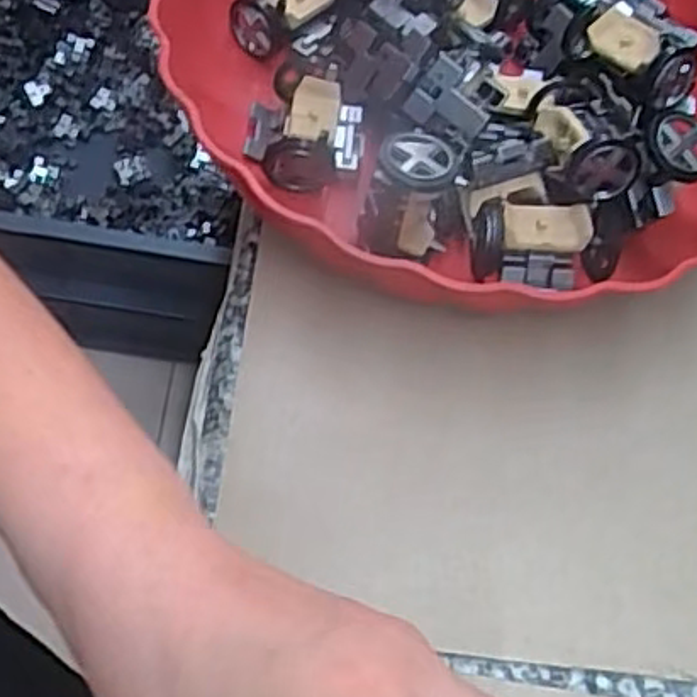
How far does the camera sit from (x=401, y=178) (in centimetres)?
32.5

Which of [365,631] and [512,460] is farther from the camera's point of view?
[512,460]

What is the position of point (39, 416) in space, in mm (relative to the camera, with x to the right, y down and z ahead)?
(-82, 18, 258)

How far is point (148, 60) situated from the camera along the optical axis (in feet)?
3.956

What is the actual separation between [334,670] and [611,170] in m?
0.212

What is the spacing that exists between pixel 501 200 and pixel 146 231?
0.700 metres

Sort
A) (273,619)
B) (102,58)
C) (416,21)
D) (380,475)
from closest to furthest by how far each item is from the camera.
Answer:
(273,619)
(380,475)
(416,21)
(102,58)

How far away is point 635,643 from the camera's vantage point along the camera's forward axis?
309 mm

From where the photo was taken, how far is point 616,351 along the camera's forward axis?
0.357 m

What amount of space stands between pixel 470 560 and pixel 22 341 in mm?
153

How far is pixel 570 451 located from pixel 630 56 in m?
0.157

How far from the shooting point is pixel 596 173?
1.146ft

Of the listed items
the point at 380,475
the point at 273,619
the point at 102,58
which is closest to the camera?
the point at 273,619

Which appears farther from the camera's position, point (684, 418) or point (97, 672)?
point (684, 418)

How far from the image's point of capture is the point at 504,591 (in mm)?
312

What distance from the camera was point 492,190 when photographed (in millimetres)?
357

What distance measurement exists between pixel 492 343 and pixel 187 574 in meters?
0.155

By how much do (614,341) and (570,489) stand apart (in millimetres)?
61

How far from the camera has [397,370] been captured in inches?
13.48

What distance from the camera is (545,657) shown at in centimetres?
30.4

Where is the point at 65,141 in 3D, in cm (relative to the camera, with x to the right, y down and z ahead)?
(-35.5, -25.9, 118.5)

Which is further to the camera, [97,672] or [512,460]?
[512,460]

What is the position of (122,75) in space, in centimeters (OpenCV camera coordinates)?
(-29.1, -35.2, 121.5)
